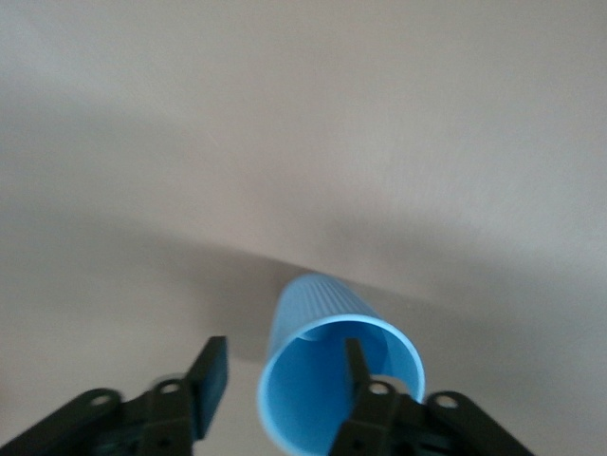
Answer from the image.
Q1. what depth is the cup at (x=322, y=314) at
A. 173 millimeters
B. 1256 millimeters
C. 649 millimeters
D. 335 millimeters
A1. A.

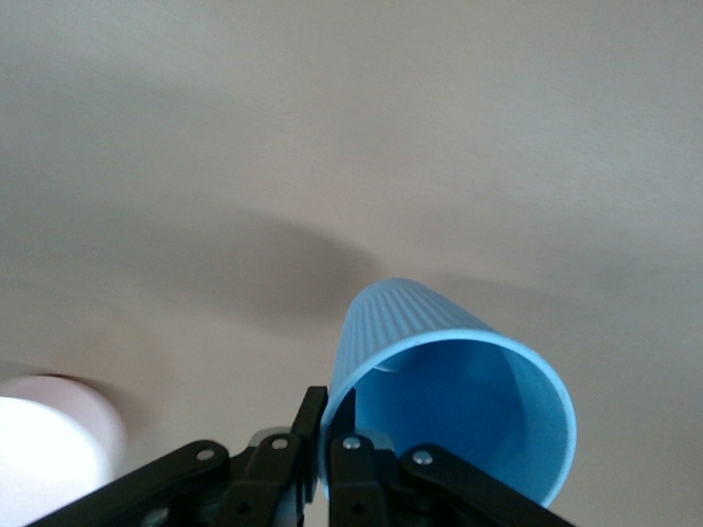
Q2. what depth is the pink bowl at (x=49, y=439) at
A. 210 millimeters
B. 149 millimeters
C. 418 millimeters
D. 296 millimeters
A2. D.

